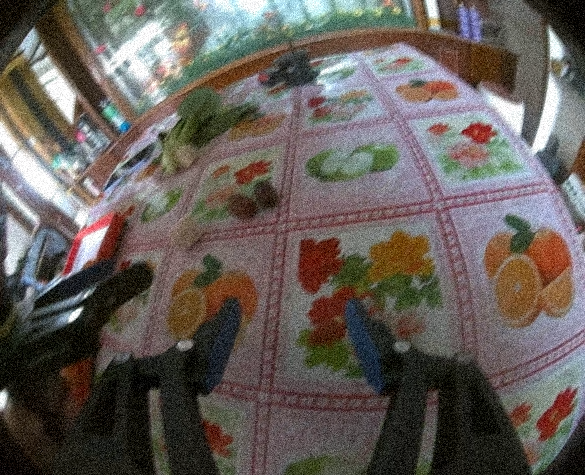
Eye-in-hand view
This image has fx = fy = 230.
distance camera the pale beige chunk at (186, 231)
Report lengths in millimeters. 183
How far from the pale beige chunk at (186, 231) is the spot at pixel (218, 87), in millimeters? 1163
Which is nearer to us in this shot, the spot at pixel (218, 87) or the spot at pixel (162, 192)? spot at pixel (162, 192)
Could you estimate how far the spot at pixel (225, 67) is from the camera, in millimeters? 869
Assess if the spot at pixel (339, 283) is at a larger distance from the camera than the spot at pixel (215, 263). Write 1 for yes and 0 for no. 0
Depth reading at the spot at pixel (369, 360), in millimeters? 76
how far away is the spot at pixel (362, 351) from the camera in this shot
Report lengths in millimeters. 86
